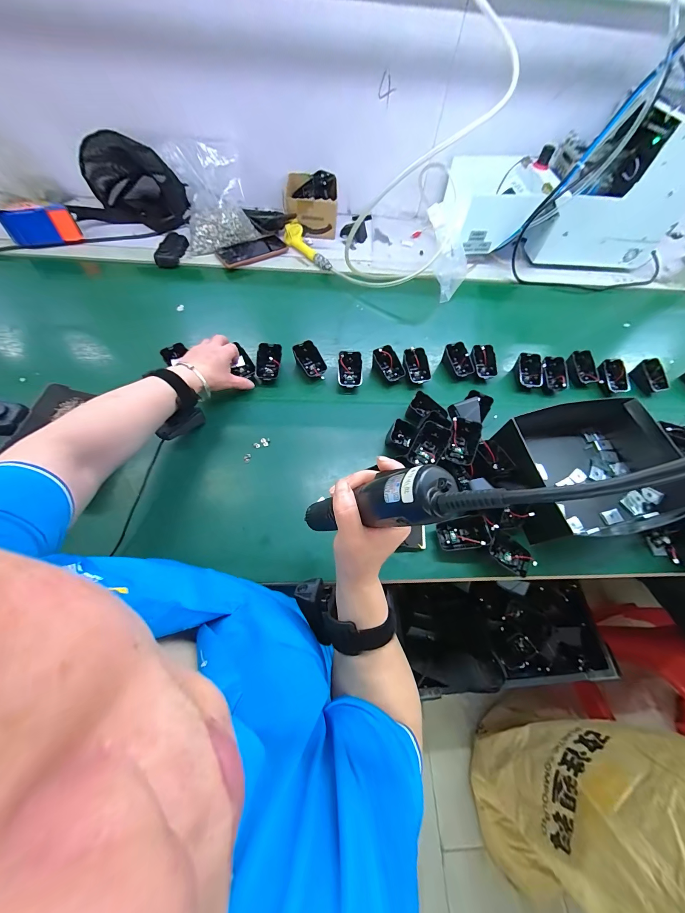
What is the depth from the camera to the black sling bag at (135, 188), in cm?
73.3
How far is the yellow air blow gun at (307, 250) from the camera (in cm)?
75.3
